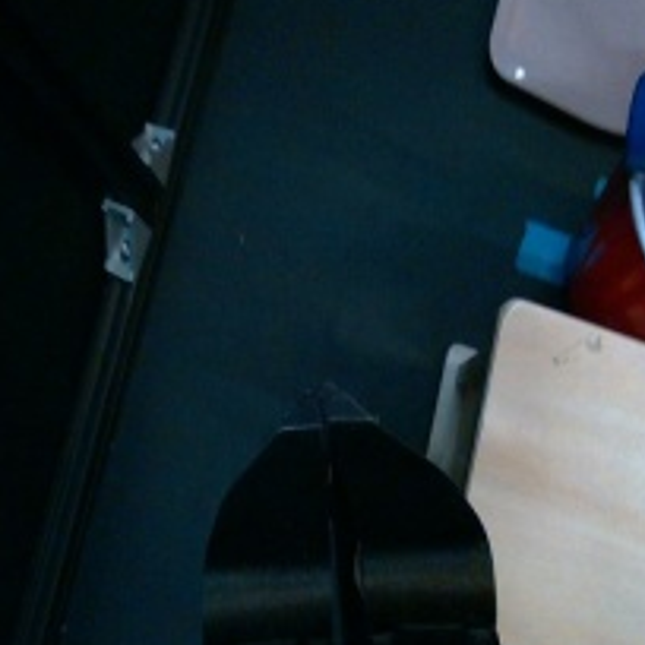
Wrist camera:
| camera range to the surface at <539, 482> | 19.3 centimeters |
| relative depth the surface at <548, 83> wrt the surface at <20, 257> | 9.5 centimeters |
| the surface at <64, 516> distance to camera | 28.8 centimeters |
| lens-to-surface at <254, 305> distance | 31.5 centimeters |
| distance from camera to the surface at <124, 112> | 28.0 centimeters |
